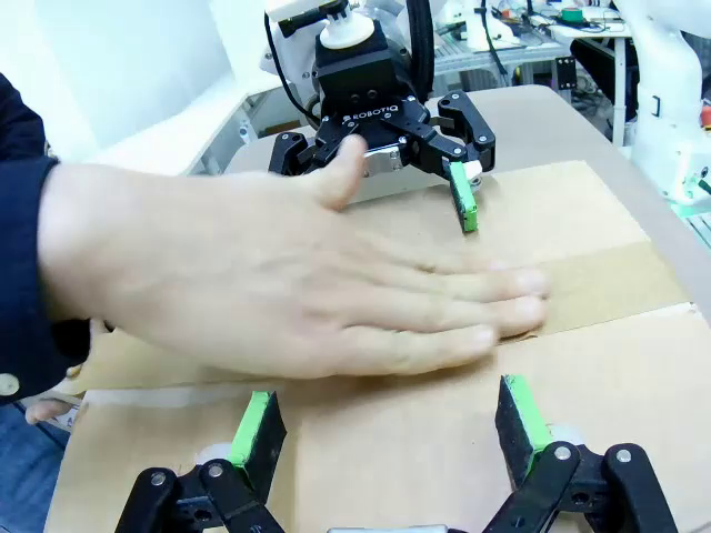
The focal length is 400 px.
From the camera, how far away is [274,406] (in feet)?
0.46

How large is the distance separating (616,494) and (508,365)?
0.09 m

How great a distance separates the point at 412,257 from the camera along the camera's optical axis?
0.18 metres

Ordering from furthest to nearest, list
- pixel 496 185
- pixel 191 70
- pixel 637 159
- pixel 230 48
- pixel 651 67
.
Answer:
pixel 191 70, pixel 230 48, pixel 637 159, pixel 651 67, pixel 496 185

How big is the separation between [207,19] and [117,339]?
8.872 feet

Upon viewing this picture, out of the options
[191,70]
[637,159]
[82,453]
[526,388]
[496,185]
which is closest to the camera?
[526,388]

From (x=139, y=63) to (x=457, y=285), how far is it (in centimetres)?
208.0

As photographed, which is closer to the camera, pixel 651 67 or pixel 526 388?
pixel 526 388

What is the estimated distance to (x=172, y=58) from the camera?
1.85 meters

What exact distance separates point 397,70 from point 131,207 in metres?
0.20

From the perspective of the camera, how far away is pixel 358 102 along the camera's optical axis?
0.27m

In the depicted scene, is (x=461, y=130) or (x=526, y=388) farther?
(x=461, y=130)

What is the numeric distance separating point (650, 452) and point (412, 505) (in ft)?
0.29

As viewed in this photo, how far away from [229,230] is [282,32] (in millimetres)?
189

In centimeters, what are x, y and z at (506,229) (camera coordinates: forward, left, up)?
(22.3, -8.8, 2.5)

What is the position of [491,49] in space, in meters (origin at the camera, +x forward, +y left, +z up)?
(1.267, -0.500, 0.819)

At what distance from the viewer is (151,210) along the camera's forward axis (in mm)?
125

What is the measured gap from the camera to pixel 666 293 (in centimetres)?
15.6

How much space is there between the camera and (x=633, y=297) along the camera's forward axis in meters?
0.16

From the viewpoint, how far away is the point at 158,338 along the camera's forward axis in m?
0.13

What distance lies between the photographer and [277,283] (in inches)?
5.51

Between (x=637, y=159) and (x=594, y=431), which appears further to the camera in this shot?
(x=637, y=159)

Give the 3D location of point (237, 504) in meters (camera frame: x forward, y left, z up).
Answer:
(0.084, 0.029, -0.057)
